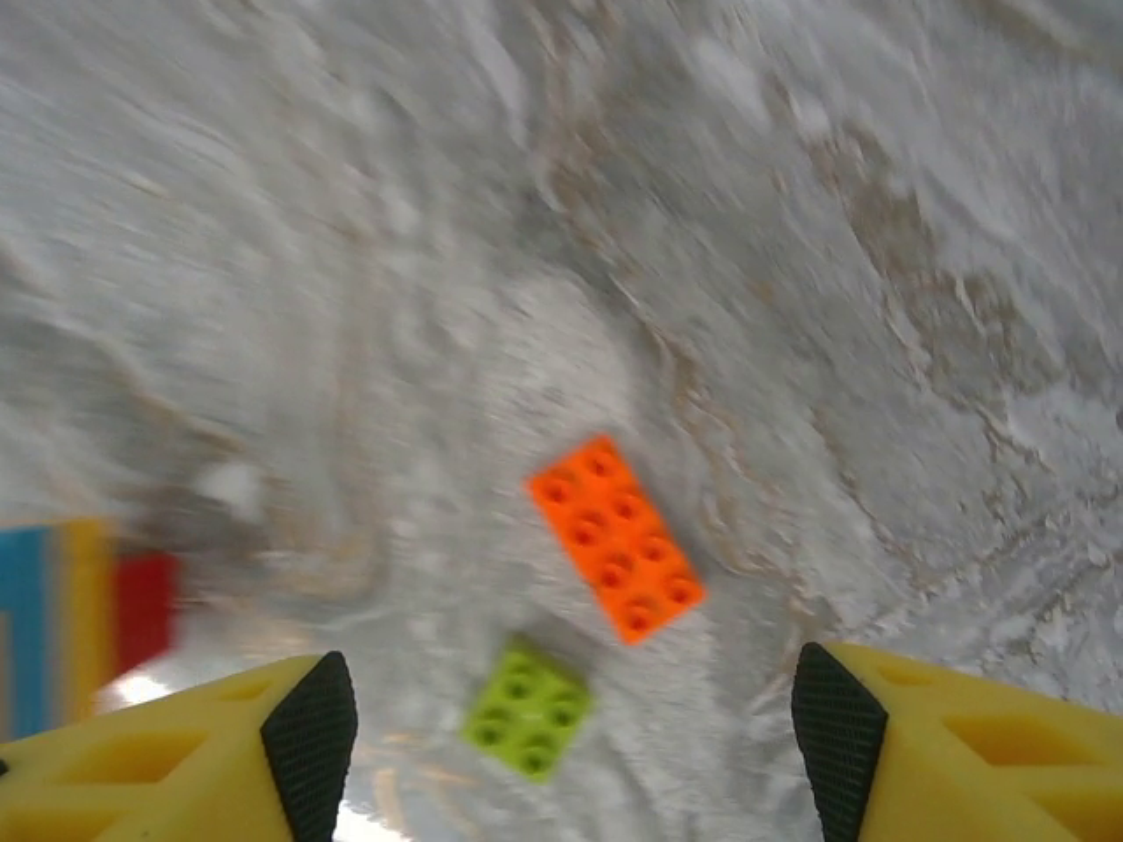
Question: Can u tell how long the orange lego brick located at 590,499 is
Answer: approx. 0.062 metres

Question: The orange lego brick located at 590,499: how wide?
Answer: approx. 0.031 metres

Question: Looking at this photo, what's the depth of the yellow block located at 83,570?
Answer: approx. 0.175 metres

